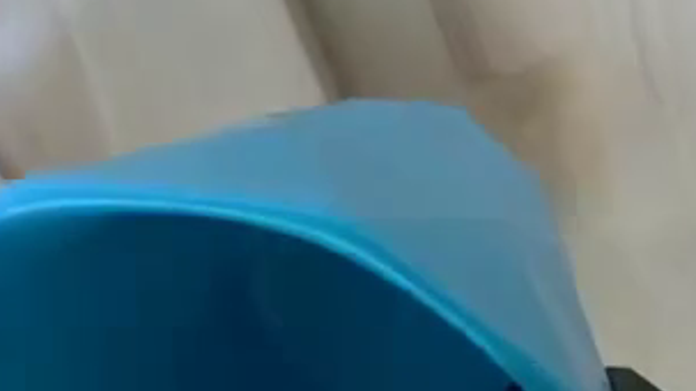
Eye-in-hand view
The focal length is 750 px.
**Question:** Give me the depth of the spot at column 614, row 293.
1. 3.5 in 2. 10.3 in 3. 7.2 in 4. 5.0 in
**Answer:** 2. 10.3 in

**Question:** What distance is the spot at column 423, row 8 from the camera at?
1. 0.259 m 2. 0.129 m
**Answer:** 1. 0.259 m

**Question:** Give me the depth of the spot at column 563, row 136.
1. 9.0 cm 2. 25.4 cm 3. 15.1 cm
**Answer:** 2. 25.4 cm

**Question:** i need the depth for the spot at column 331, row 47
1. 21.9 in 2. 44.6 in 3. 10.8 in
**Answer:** 3. 10.8 in

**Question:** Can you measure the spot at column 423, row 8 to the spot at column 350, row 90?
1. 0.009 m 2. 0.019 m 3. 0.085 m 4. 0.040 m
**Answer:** 4. 0.040 m

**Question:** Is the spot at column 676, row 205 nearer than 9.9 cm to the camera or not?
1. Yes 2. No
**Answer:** 2. No

